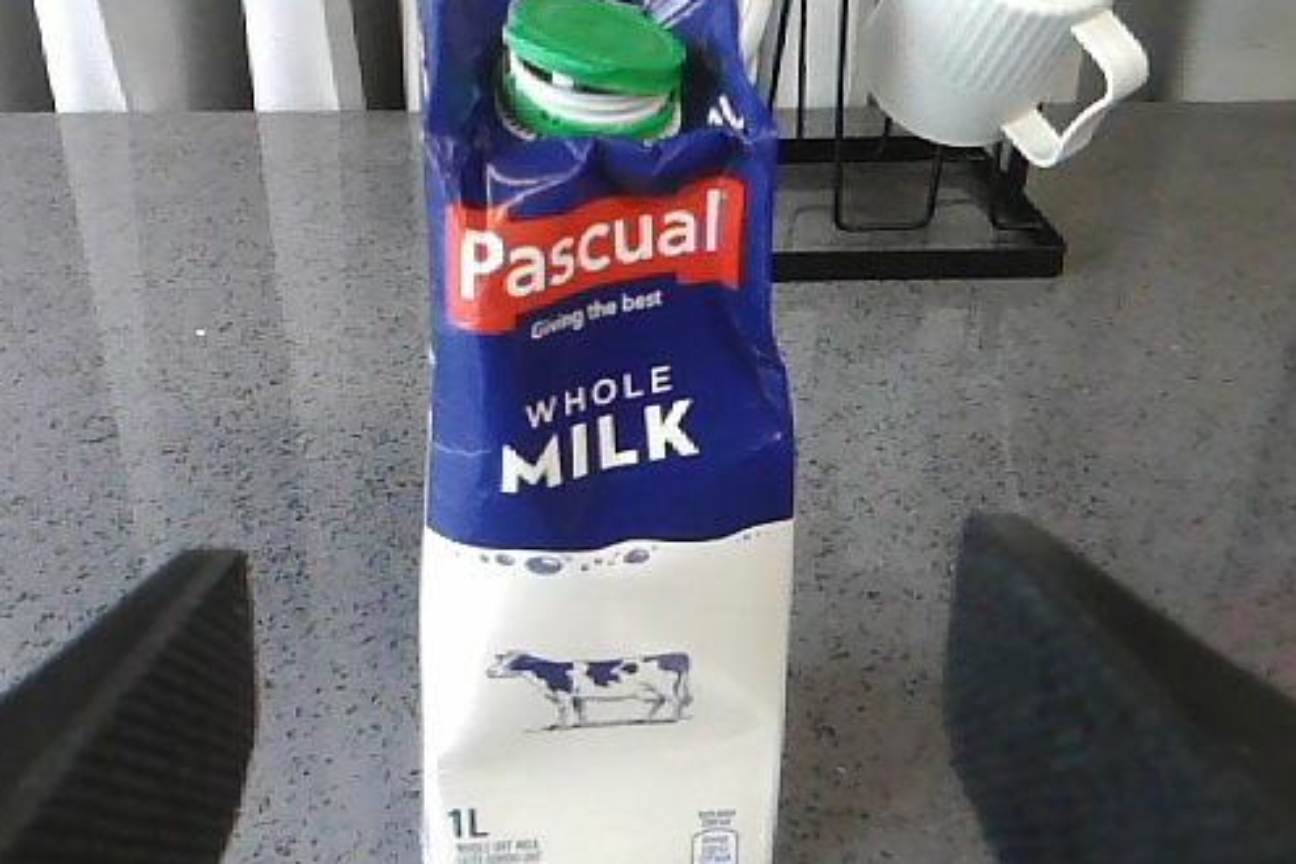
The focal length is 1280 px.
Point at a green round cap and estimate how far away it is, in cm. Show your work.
Position in the image: (593, 40)
Endpoints: (508, 12), (680, 69)
Apparent size = √((680 - 508)² + (69 - 12)²) = 181 px
Real size ≈ 3.0 cm
Depth = focal length × real size / apparent size = 1280 × 3.0 / 181 = 21.2 cm
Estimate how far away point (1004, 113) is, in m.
0.52
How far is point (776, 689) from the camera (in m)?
0.26
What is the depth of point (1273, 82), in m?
0.74
